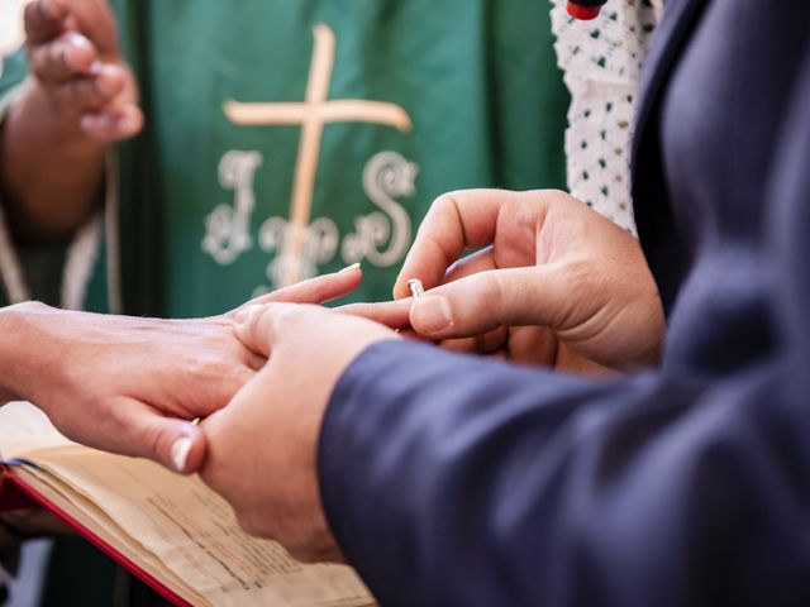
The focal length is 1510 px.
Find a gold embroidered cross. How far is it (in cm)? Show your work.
Location: (313, 135)
Opposite edges: (282, 285), (330, 29)
Apparent size = √((330 − 282)² + (285 − 29)²) = 260 px
True size ≈ 20.5 cm
Distance = focal length × true size ÷ apparent size = 1510 × 20.5 ÷ 260 = 119.1 cm
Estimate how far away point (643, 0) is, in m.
0.941
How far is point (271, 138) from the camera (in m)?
1.198
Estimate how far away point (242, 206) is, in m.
1.197
